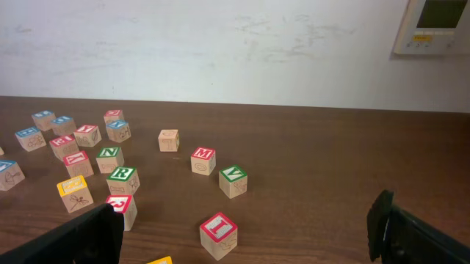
(1) My fingers vs the red-faced cube at (87, 134): how far apart, left to right?
(A) 265 millimeters left
(B) 265 millimeters right
Solution: A
(2) Give the two-axis move, ignoring depth, that centers the gripper on the block at (219, 229).
(A) 15 millimeters left and 131 millimeters down
(B) 15 millimeters left and 131 millimeters up
Solution: A
(3) whats the distance to the green-faced cube at (232, 175) from the gripper fingers
(A) 358 millimeters
(B) 535 millimeters
(C) 240 millimeters
(D) 800 millimeters
Solution: C
(4) gripper pushed 90 millimeters where it points... still short of the block at (219, 229)?
(A) Yes
(B) No
Solution: A
